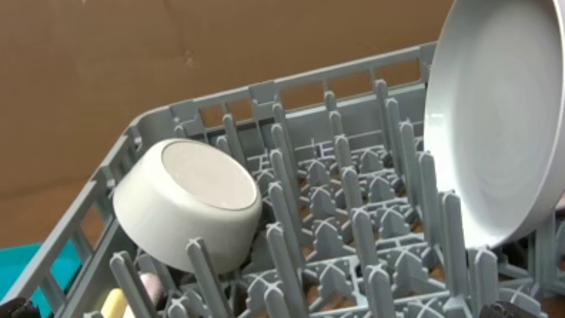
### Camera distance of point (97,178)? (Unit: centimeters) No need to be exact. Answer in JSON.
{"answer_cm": 40}

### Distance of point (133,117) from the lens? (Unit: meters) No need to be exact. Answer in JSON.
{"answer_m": 0.63}

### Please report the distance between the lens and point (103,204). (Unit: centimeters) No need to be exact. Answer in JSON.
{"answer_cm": 39}

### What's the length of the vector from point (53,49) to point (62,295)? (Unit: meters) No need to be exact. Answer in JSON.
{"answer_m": 0.39}

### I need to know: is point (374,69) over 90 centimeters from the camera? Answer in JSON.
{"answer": false}

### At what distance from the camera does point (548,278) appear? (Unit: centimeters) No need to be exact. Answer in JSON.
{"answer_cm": 30}

